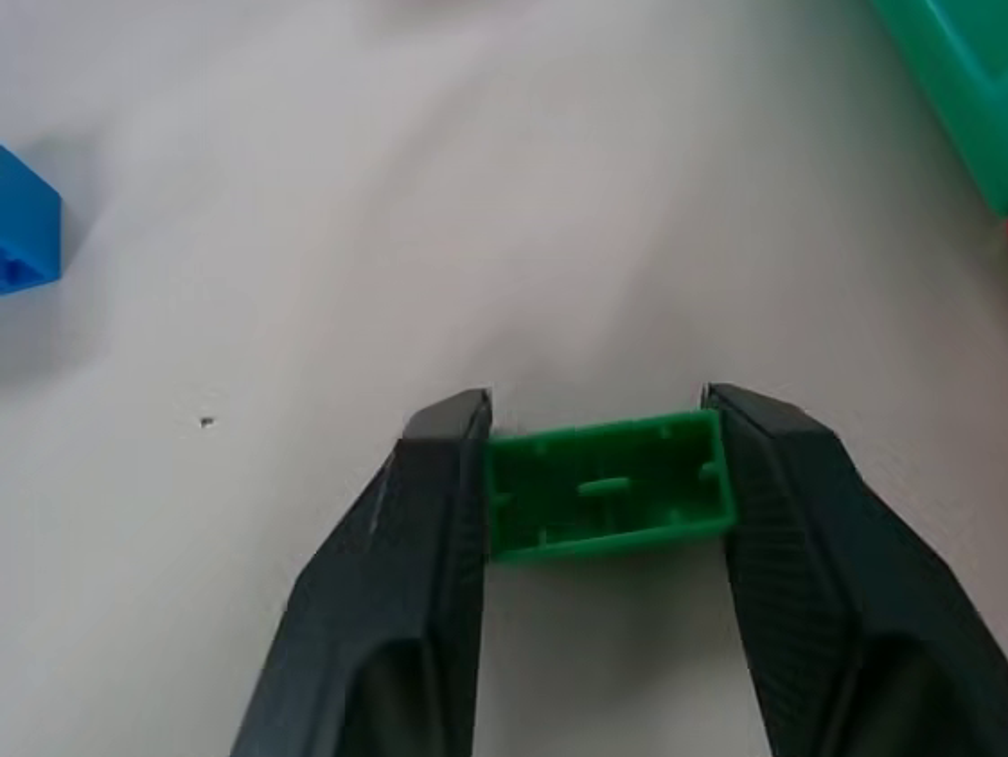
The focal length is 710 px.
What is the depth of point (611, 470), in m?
0.089
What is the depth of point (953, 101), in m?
0.092
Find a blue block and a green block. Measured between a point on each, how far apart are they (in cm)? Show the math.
Blue block: at (29, 204), depth ≈ 11.5 cm
Green block: at (624, 486), depth ≈ 8.5 cm
Gap across the image ≈ 10.3 cm
Depth gap = 11.5 − 8.5 = 3.0 cm
Straight-line distance = √(gap across the image² + depth gap²) = √(10.3² + 3.0²) = 10.7 cm
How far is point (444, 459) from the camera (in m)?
0.073
